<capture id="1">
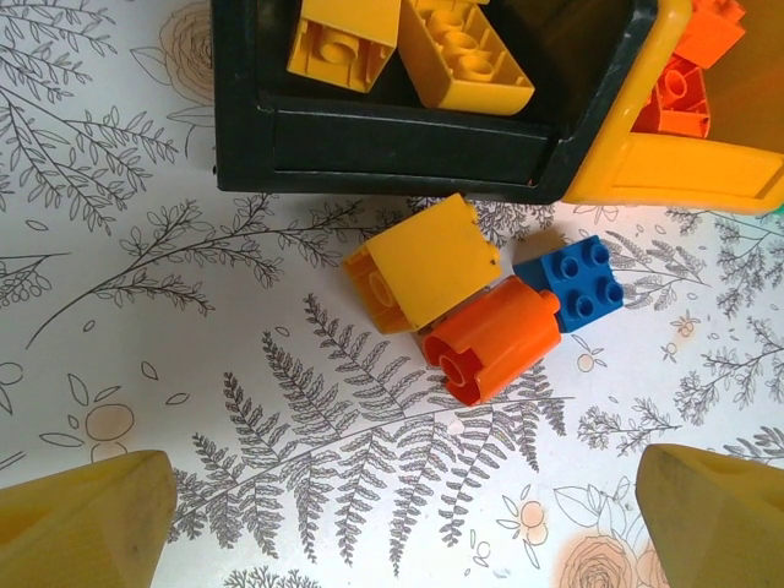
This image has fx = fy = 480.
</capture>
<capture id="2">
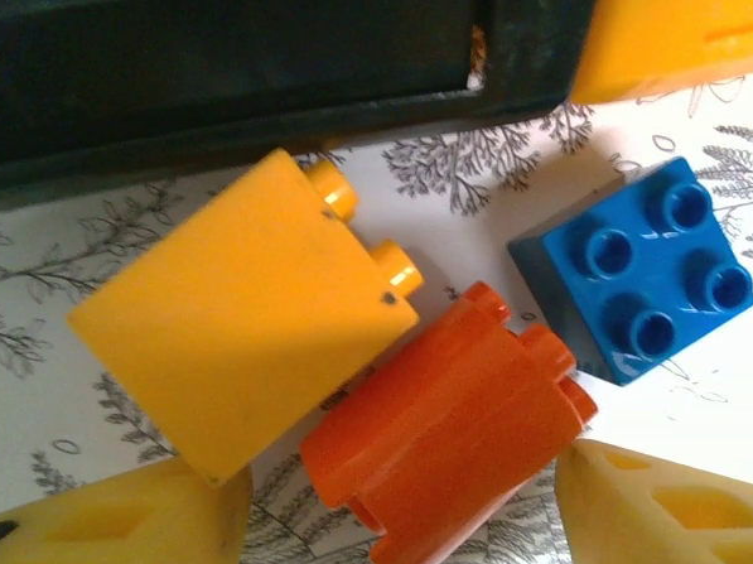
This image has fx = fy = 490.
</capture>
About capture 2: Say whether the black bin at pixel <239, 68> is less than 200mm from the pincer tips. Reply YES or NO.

YES

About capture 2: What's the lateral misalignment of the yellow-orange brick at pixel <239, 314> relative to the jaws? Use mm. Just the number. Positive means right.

-23

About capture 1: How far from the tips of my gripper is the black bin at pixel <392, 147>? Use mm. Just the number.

95

